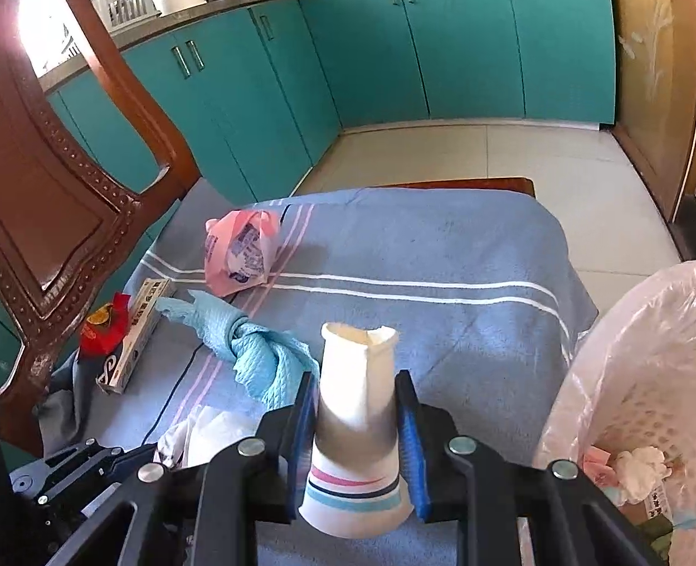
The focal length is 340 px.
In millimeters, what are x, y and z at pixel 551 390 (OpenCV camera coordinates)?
(110, 58, 156)

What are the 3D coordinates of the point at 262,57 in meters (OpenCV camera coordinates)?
(-0.294, -0.767, 0.957)

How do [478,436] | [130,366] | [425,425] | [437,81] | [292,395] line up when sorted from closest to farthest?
1. [425,425]
2. [478,436]
3. [292,395]
4. [130,366]
5. [437,81]

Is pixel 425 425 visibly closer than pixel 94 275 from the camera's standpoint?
Yes

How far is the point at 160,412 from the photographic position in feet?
0.770

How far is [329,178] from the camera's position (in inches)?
51.25

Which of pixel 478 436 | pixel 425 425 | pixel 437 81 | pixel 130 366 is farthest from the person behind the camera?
pixel 437 81

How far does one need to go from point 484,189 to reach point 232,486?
0.307 metres

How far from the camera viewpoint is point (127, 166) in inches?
23.61

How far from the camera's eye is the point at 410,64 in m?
1.189

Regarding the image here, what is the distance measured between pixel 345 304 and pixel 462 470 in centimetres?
18.8

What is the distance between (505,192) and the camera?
272mm

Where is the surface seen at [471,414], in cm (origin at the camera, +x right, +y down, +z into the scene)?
(6.5, 6.9, 16.4)

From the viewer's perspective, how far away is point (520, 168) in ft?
3.401

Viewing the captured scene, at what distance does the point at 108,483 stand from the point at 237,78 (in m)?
1.063

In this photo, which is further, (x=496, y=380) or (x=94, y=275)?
(x=94, y=275)

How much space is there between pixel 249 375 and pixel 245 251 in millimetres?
119

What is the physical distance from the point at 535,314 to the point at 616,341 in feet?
0.236

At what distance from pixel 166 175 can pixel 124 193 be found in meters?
0.064

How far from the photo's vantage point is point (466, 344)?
0.636 feet

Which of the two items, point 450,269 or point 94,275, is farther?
point 94,275

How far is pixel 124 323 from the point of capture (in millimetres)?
283

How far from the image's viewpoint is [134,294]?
351 millimetres
